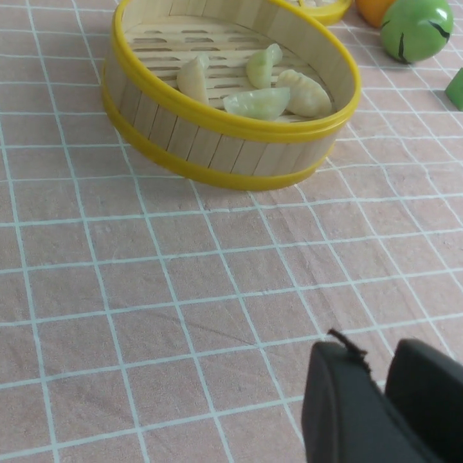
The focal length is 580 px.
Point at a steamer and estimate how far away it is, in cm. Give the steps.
Pixel: (181, 128)
Endpoints: (102, 95), (360, 95)
Size in the image = 360 − 102 = 258 px
Real size ≈ 21.6 cm
Depth = focal length × real size / size in the image = 580 × 21.6 / 258 = 48.6 cm
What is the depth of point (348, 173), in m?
0.556
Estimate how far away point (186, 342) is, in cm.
38.1
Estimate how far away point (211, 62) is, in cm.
54.8
